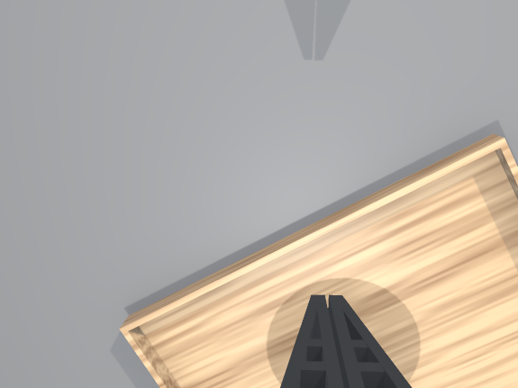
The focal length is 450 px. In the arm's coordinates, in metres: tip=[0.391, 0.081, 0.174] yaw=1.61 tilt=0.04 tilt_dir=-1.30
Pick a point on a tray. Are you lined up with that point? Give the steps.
Tray: at (407, 276)
Going straight down, the gripper lands at: (316, 186)
Gap right in the image ≈ 0.049 m
Gap up in the image ≈ -0.047 m
Image right, in the arm's axes = (cos(yaw), sin(yaw)) = (cos(1.61), sin(1.61)) = (-0.039, 0.999)
Image up, in the arm's axes = (-sin(yaw), cos(yaw)) = (-0.999, -0.039)
Move = gap right × image right + gap up × image up = 0.049 × (-0.039, 0.999) + (-0.047) × (-0.999, -0.039) = (0.045, 0.051) m
Goal = tip + move = (0.391, 0.081) + (0.045, 0.051) = (0.436, 0.132) m
Distance to move = √(0.045² + 0.051²) = 0.068 m
Lined up (within 0.02 m)? 0.068 ≥ 0.02, so no
